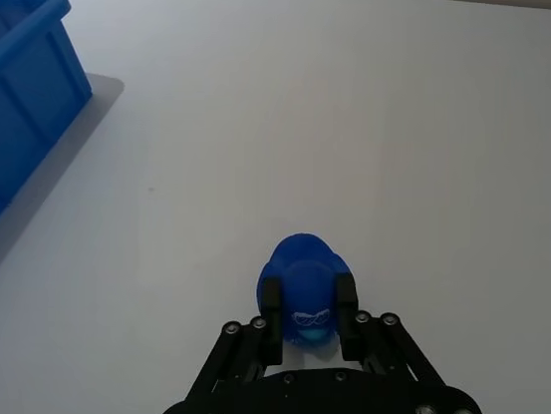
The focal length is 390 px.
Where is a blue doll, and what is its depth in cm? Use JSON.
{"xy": [303, 261], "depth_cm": 17.1}
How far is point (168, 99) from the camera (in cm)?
29.8
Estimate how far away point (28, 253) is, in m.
0.21
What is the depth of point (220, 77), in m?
0.32
